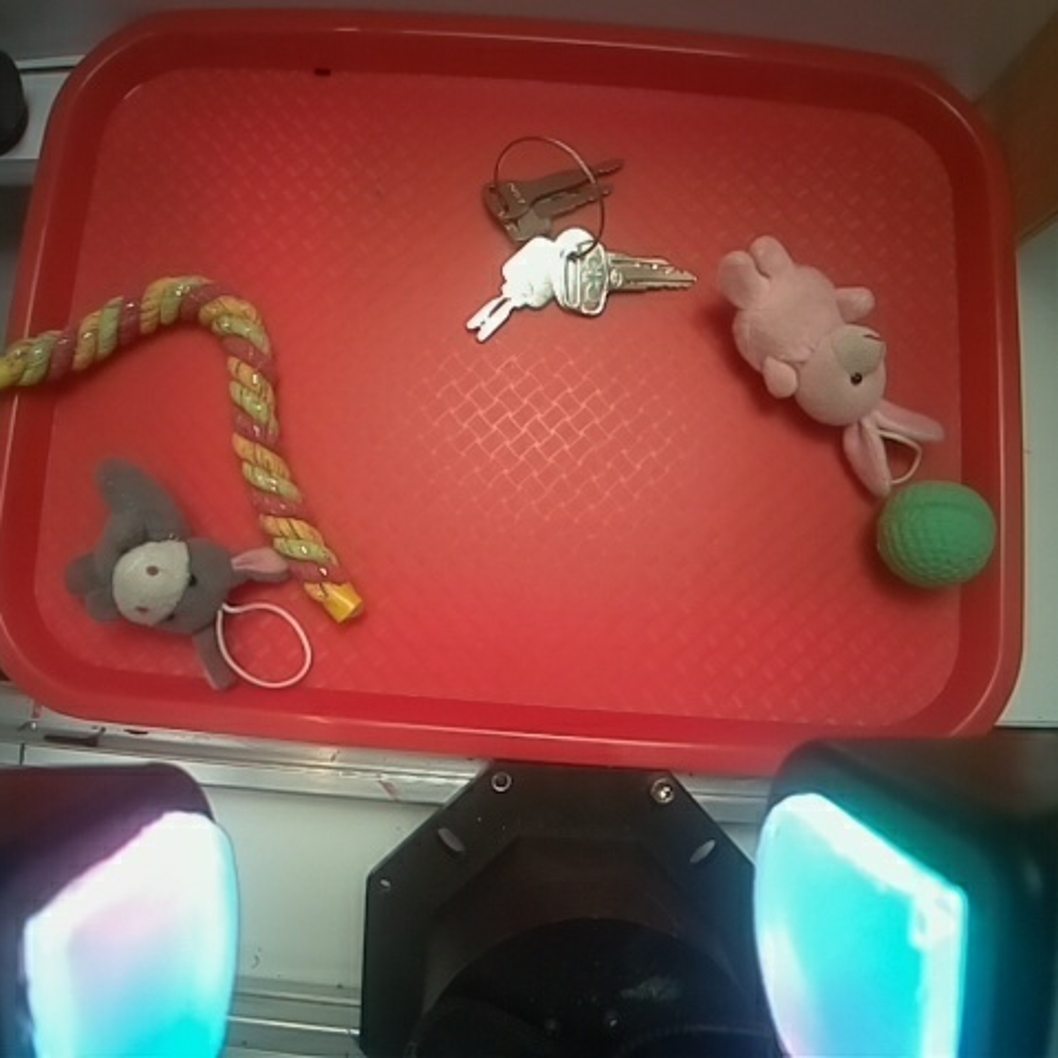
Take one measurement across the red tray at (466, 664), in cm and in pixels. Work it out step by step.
Physical size ~ 37.1 cm
Opposite edges: (108, 360), (1018, 426)
Apparent size = sqrt((1018 - 108)**2 + (426 - 360)**2) = 912 px
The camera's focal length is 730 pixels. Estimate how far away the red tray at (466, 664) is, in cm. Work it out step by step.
Depth = focal length * physical size / apparent size = 730 * 37.1 / 912 = 29.7 cm
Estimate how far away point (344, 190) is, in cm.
30.5
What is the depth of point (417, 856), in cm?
25.7
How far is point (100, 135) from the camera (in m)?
0.309
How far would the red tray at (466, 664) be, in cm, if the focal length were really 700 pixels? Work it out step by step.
Depth = focal length * physical size / apparent size = 700 * 37.1 / 912 = 28.5 cm
